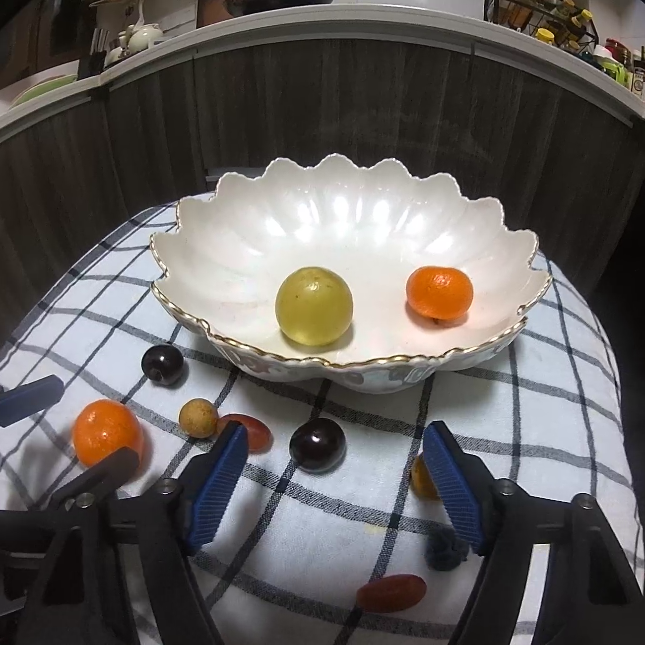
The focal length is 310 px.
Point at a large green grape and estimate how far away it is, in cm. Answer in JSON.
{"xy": [313, 298], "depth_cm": 16.8}
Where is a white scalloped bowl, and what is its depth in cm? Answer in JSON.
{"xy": [379, 223], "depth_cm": 29.8}
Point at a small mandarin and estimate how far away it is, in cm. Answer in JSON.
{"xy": [437, 292], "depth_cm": 18.8}
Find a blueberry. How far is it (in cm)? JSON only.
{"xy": [445, 549], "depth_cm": 10.6}
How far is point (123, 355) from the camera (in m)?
0.19
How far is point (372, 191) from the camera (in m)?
0.30
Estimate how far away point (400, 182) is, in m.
0.29
